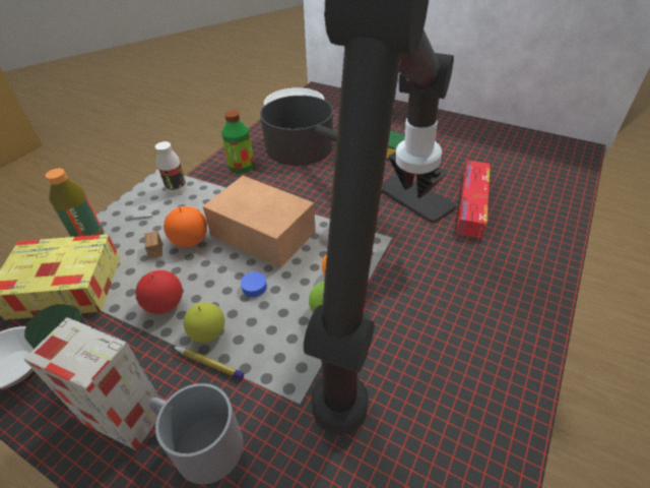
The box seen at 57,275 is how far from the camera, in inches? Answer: 27.4
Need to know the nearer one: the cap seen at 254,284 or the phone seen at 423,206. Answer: cap
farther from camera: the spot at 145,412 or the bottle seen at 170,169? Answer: bottle seen at 170,169
